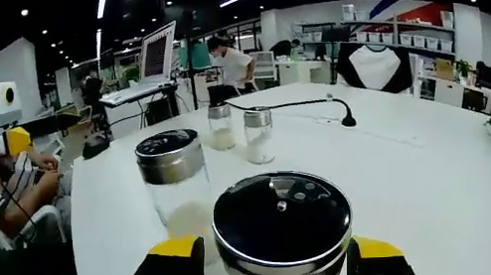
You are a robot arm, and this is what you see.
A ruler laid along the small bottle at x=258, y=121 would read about three inches.
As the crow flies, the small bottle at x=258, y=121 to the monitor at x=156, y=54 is twenty-eight inches.
